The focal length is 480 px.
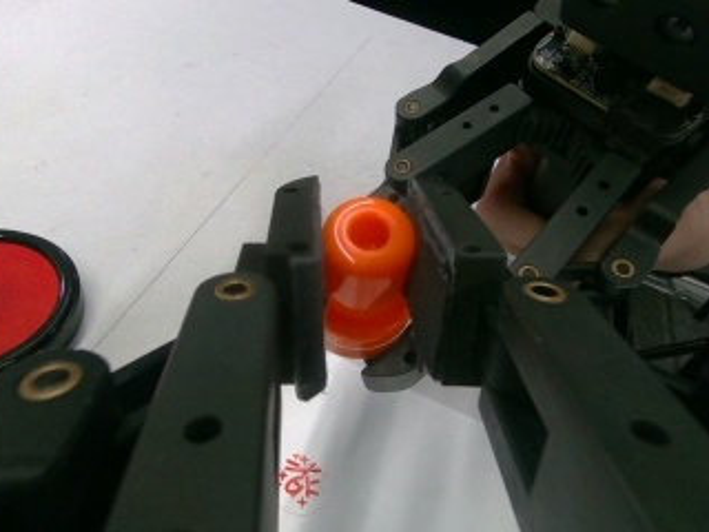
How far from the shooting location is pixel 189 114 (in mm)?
281

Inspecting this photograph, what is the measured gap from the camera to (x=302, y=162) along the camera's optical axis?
27.7cm

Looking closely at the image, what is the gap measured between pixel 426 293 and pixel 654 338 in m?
1.35

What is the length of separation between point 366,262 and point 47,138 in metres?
0.23

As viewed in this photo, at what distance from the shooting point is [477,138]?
140 millimetres

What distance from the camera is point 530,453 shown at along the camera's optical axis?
0.07 metres

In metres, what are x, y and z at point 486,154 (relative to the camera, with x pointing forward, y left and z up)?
(0.150, -0.040, 0.034)

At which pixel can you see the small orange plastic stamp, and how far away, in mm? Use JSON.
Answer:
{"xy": [366, 275], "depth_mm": 91}

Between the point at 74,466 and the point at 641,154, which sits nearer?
the point at 74,466

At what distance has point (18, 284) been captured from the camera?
173mm

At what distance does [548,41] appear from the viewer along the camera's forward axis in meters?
0.14

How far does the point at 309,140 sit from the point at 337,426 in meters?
0.18

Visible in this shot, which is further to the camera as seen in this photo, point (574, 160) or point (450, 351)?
point (574, 160)

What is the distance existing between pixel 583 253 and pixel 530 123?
0.149 feet

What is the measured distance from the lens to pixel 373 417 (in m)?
0.19

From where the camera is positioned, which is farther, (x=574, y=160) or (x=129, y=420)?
(x=574, y=160)

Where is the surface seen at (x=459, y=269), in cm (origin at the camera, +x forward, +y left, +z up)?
(7.6, -1.6, -0.1)

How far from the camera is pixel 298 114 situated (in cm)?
30.7
